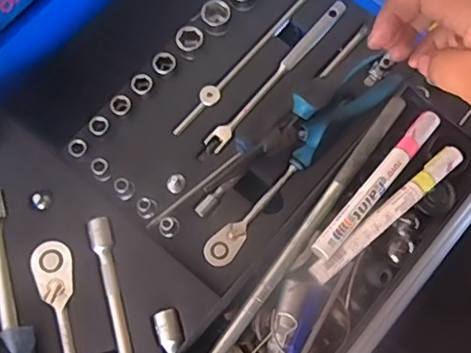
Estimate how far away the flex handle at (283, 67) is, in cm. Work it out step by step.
Opposite edges: (343, 3), (207, 148)
Real size ≈ 17.9 cm
Size in the image = √((343 − 207)² + (148 − 3)²) = 199 px
Focal length ≈ 530 px
Distance = focal length × real size / size in the image = 530 × 17.9 / 199 = 47.7 cm
